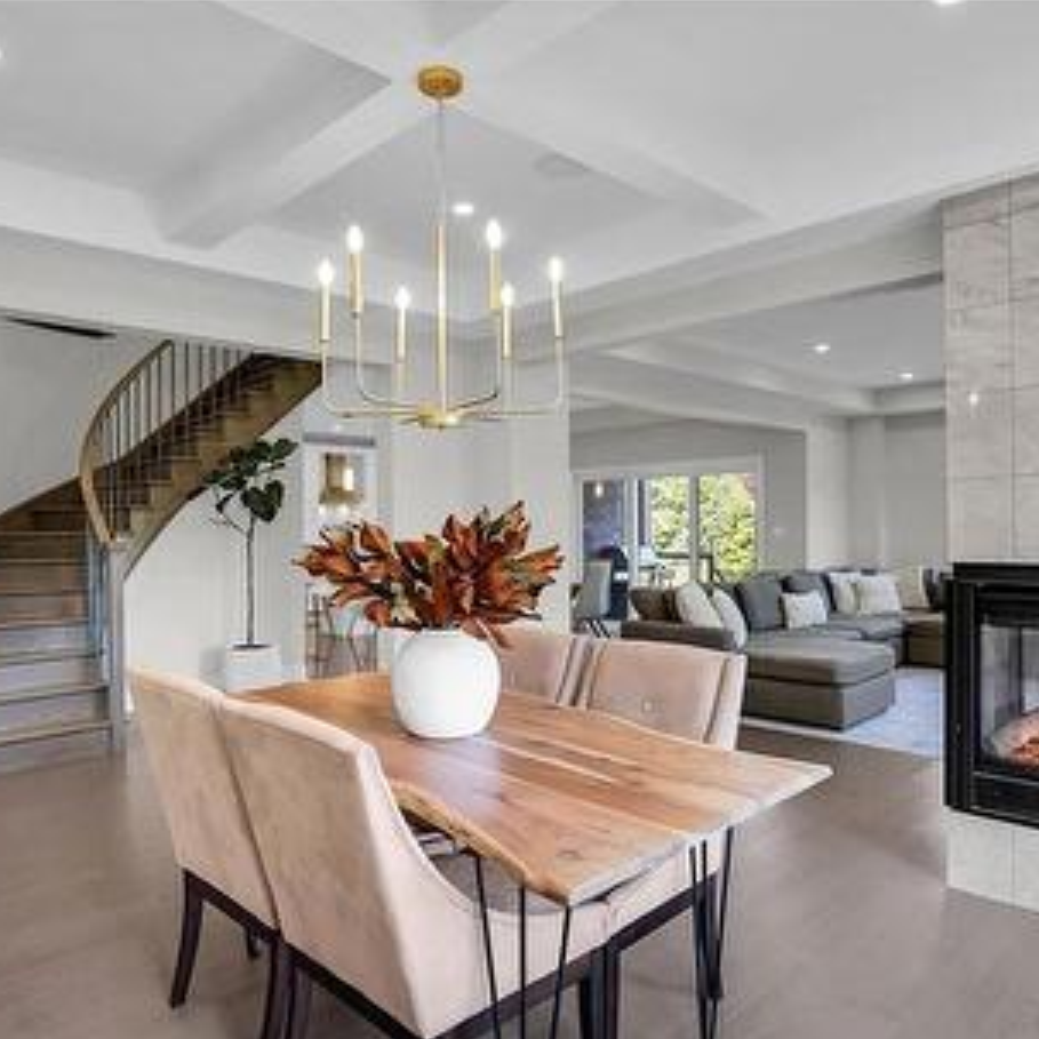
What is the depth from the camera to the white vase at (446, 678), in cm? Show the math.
Edge pixels: (390, 684), (502, 684)
Physical size parallel to the image plane ~ 27.5 cm
Size in pixels = 502 - 390 = 112 px
Focal length ~ 840 px
Distance from the camera = focal length * physical size / size in pixels = 840 * 27.5 / 112 = 206.2 cm
